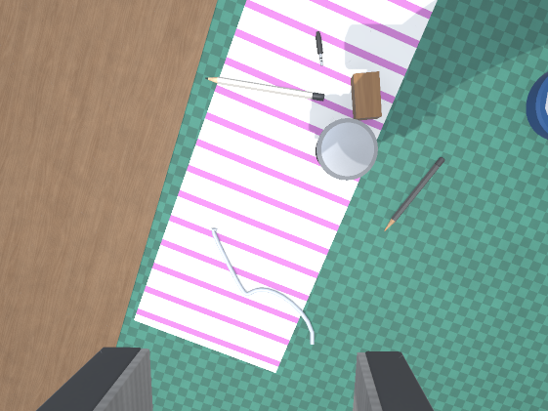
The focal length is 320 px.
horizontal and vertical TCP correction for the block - 9 centimeters right; 11 centimeters up
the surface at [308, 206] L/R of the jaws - right
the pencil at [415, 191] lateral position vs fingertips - 16 centimeters right
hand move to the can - 5 centimeters right; 5 centimeters up; 20 centimeters forward
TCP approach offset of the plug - 33 centimeters
